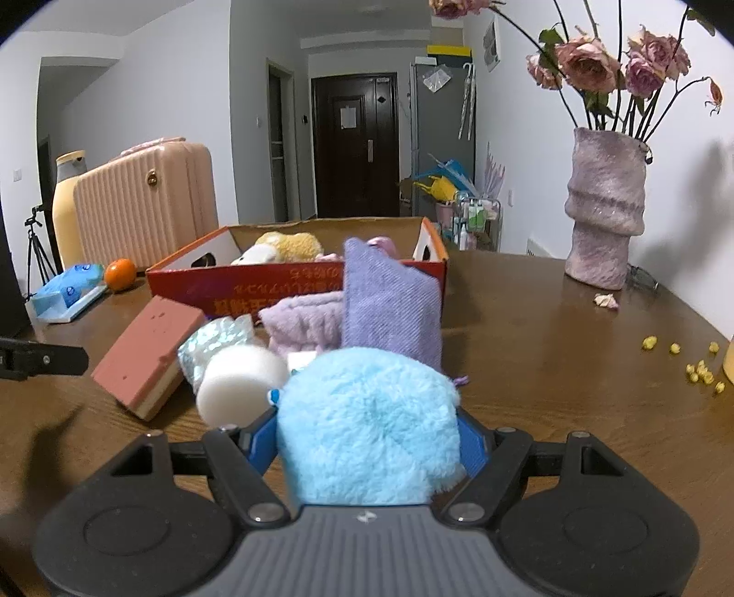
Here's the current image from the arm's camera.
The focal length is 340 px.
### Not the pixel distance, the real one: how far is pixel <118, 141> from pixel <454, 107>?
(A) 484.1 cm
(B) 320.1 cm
B

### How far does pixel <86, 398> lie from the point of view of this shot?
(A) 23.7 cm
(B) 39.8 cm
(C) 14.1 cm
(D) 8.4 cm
A

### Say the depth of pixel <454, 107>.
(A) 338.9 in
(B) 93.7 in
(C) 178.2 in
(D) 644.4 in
B

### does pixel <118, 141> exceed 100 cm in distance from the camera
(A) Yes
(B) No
A

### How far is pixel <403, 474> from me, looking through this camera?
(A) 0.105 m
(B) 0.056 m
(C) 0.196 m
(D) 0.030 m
A

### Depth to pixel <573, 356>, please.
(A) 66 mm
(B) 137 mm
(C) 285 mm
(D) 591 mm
C

